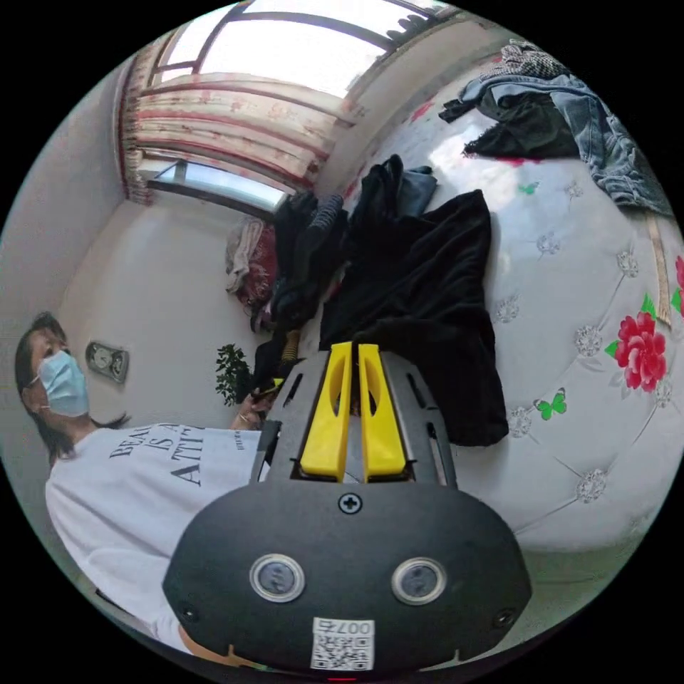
Nearer to camera: point x=499, y=491, or point x=211, y=315? Answer: point x=499, y=491
Nearer to camera: point x=335, y=275, or point x=252, y=291? Answer: point x=335, y=275
Nearer to camera: point x=236, y=371, or point x=477, y=454? Answer: point x=477, y=454
How far away does point x=293, y=317 sit from the point where this was shot? Answer: 1.22 m
How far are point x=477, y=454 and point x=335, y=275 from each other? Answer: 0.94 m
